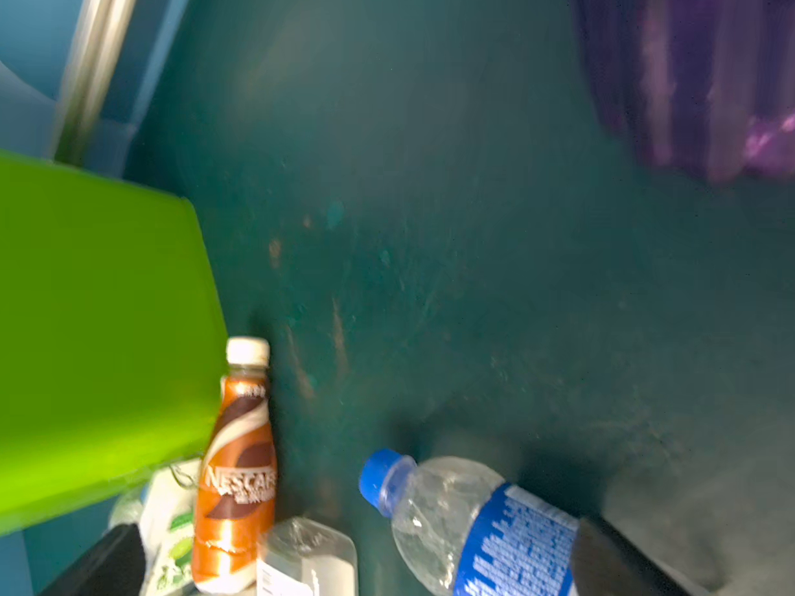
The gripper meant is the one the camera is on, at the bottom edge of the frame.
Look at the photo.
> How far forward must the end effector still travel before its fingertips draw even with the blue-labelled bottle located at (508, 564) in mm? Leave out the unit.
50
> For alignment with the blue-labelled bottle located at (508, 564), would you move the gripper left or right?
right
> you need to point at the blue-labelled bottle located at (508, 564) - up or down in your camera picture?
down
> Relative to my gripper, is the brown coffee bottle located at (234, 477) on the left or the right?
left
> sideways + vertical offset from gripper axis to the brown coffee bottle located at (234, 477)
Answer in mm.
left: 75, then down: 157
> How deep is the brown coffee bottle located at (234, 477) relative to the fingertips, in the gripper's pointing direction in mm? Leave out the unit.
162
